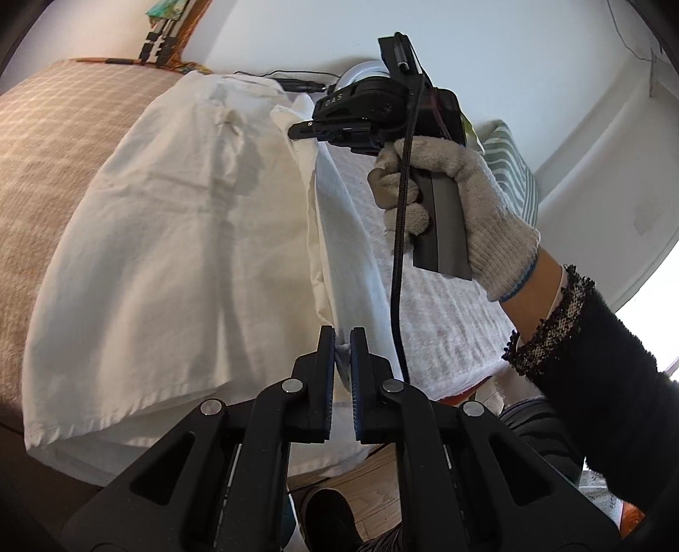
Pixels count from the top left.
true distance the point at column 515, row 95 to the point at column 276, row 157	36.1 inches
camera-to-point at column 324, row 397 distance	3.1 inches
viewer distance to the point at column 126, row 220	4.8 inches
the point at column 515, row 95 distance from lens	24.8 inches
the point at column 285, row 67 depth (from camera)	18.5 inches
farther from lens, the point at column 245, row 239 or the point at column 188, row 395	The point at column 245, row 239
